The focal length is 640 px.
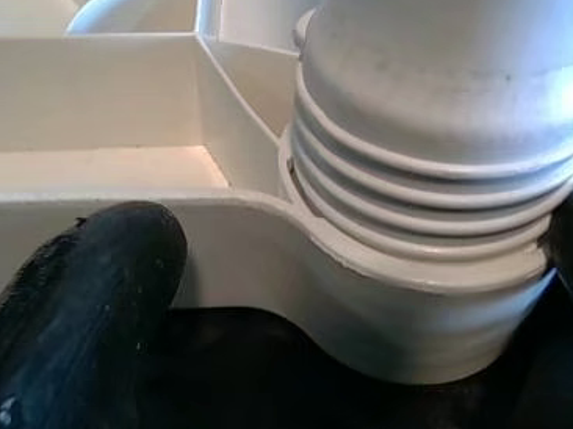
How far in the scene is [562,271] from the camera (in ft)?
0.281

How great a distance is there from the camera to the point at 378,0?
73 mm

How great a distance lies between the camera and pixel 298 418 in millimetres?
107

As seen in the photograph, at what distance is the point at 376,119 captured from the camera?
0.254ft

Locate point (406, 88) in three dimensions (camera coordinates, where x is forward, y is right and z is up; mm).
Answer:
(75, 15, 15)

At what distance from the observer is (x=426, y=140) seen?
76 millimetres

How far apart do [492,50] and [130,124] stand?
8.8 cm

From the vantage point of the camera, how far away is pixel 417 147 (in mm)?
77

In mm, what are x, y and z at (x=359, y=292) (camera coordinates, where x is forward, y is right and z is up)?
(92, 11, -11)

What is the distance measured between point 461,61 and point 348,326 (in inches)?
1.83

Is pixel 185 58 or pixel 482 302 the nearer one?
pixel 482 302

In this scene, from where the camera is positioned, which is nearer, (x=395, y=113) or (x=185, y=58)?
(x=395, y=113)

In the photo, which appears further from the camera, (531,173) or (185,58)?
(185,58)

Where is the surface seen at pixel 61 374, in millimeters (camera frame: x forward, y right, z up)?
(63, -21, -15)

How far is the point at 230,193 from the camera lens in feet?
0.316

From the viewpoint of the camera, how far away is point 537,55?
0.073 metres

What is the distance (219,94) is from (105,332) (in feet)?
0.214

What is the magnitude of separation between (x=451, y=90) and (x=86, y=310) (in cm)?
4.8

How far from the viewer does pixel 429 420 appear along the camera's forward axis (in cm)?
10.5

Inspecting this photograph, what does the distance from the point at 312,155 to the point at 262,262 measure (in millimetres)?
24
